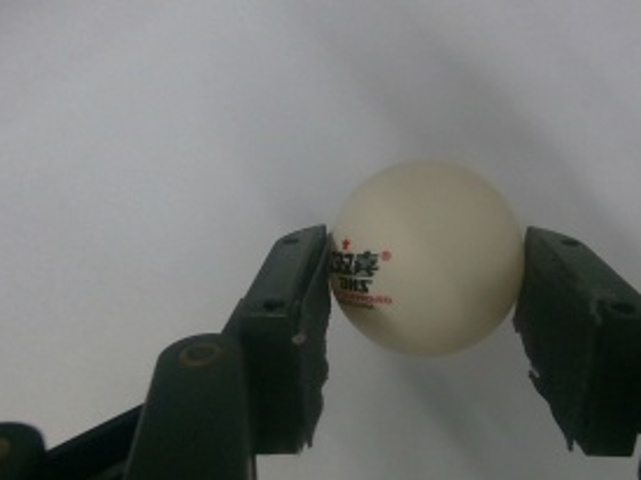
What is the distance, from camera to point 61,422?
0.174 meters

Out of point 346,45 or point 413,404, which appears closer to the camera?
point 413,404

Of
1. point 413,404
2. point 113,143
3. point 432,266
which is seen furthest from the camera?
point 113,143

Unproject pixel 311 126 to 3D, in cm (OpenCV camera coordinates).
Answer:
(-0.3, -4.1, 18.4)

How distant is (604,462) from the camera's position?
0.522 ft

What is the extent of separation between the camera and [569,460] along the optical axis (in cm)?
16.0

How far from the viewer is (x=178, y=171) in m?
0.184

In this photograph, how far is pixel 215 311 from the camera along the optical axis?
0.176m

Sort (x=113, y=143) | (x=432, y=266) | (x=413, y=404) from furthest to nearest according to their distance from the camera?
(x=113, y=143)
(x=413, y=404)
(x=432, y=266)

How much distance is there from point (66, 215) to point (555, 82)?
18.2 centimetres

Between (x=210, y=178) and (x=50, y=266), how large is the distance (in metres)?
0.062

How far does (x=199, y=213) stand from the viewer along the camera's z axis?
18.2cm

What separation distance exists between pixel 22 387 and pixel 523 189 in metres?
0.182

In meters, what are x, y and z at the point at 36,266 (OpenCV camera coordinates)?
(-0.096, 0.009, 0.182)

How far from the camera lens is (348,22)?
0.189 metres

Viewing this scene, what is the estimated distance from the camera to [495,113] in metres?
0.180

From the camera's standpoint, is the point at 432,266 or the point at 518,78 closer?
the point at 432,266

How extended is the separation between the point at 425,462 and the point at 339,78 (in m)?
0.137

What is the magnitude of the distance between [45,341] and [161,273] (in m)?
0.044

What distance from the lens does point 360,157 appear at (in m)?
0.181

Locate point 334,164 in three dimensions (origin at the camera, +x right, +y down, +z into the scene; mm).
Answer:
(6, -27, 181)

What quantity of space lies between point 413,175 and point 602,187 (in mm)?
126
